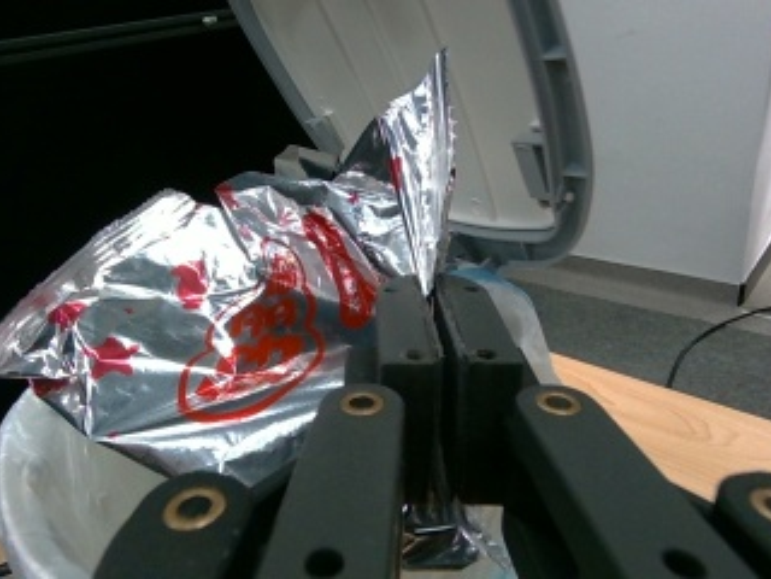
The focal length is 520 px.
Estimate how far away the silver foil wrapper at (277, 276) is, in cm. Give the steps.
Physical size ≈ 10.9 cm
Edges: (89, 438), (452, 128)
Size in the image = √((452 − 89)² + (438 − 128)²) = 477 px
Depth = focal length × physical size / size in the image = 520 × 10.9 / 477 = 11.9 cm
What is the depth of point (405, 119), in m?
0.138
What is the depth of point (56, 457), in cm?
21.6
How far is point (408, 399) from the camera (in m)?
0.079
